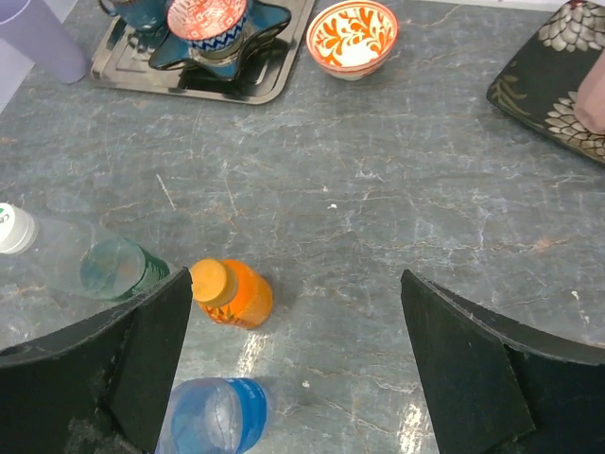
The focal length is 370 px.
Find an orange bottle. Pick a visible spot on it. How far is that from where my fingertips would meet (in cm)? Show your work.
Where the fingertips would meet: pixel (295, 279), depth: about 14.9 cm
Orange bottle: pixel (232, 293), depth: about 32.8 cm
Ahead = object depth - fingertip depth = 32.8 - 14.9 = 17.9 cm
Right of the fingertips: about -5.9 cm
Down from the fingertips: about 3.8 cm
Total distance = sqrt(ahead^2 + right^2 + down^2) = sqrt(17.9^2 + (-5.9)^2 + 3.8^2) = 19.2 cm
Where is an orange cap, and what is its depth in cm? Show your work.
Location: (215, 281)
Opposite edges: (210, 258), (217, 306)
Apparent size = sqrt((217 - 210)^2 + (306 - 258)^2) = 49 px
Actual size: about 4.2 cm
Depth = focal length * actual size / apparent size = 370 * 4.2 / 49 = 31.7 cm
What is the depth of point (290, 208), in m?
0.460
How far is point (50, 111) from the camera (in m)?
0.602
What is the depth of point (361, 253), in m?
0.423
